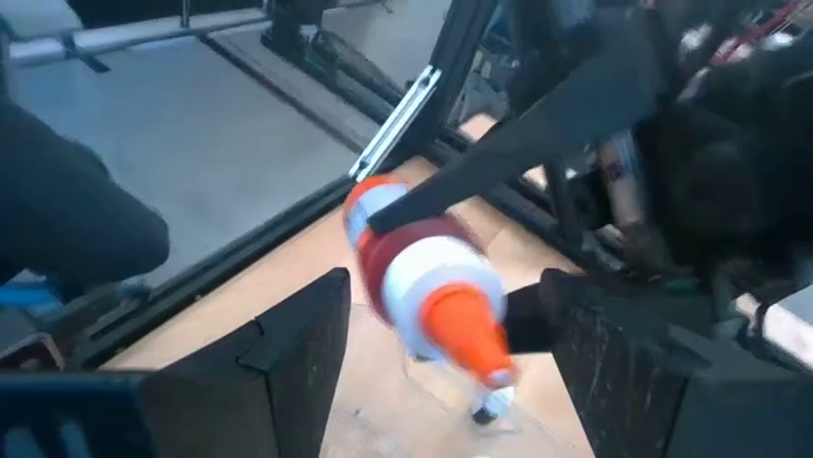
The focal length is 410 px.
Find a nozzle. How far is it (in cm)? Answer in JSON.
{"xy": [459, 323], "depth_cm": 8.4}
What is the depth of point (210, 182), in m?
1.478
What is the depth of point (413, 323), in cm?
9.3
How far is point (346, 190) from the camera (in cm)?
44.6
